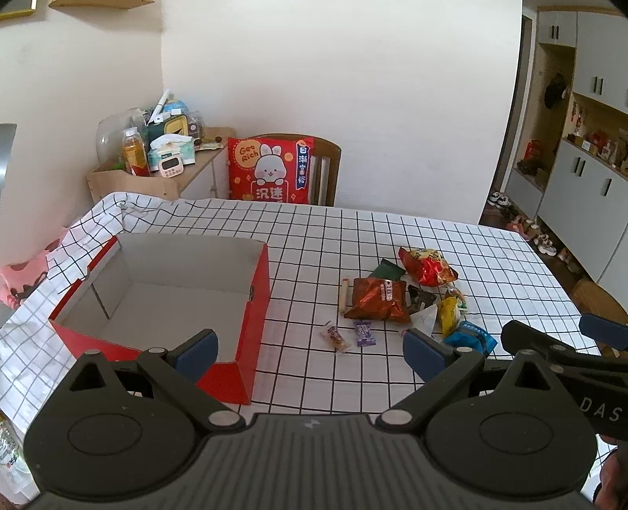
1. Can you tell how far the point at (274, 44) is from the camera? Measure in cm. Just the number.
94.3
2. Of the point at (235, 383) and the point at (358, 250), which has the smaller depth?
point at (235, 383)
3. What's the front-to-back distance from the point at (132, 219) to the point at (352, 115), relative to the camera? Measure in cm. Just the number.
50.4
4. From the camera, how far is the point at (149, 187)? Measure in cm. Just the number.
70.9
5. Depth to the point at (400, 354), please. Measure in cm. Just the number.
39.9
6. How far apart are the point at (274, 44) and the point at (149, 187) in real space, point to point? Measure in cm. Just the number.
77.1
